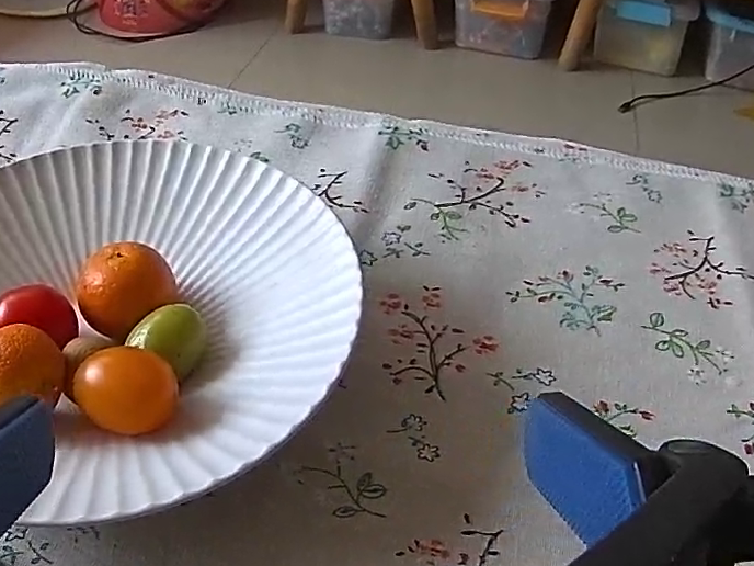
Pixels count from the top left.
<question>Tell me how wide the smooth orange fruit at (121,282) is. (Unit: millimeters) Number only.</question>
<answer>39</answer>
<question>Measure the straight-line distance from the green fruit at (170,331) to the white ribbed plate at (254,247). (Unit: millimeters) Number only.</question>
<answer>63</answer>
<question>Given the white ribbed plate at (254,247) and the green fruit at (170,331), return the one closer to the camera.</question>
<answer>green fruit</answer>
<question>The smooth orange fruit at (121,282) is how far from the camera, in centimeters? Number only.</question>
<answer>31.3</answer>
